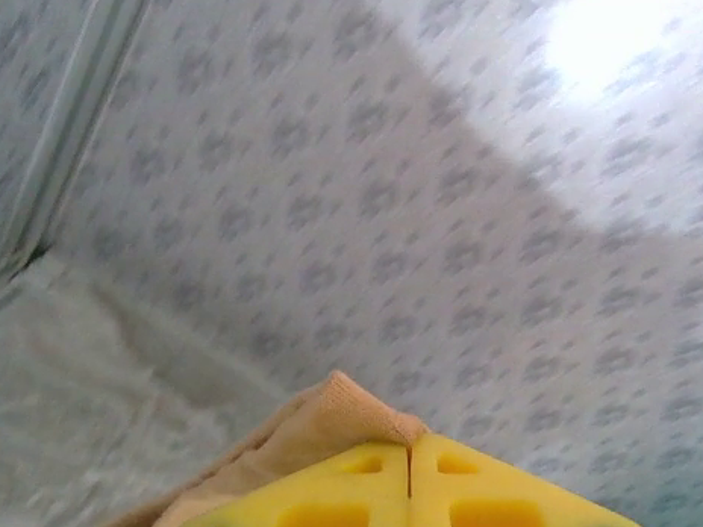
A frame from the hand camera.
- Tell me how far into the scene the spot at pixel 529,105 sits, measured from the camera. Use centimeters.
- Looks like 56.9 centimeters.
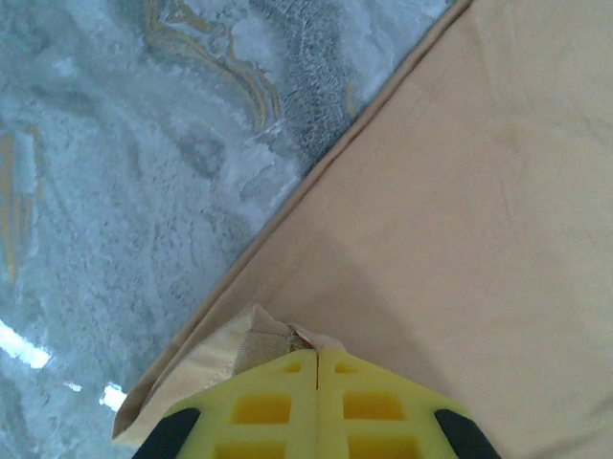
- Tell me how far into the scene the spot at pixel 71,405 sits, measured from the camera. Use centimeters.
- Looks like 13.7 centimeters.
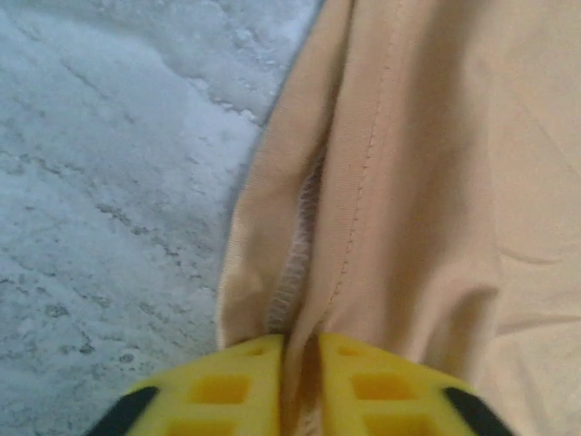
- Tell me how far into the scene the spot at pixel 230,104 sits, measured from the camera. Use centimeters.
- Looks like 7.3 centimeters.
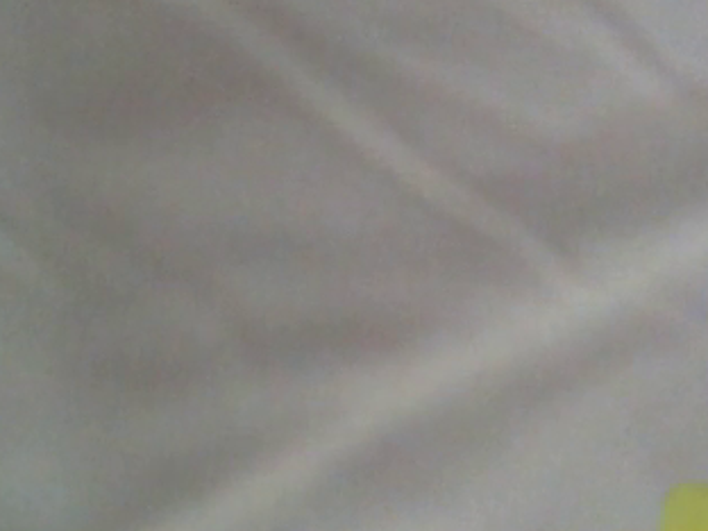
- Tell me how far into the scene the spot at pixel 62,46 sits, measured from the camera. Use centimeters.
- Looks like 11.6 centimeters.
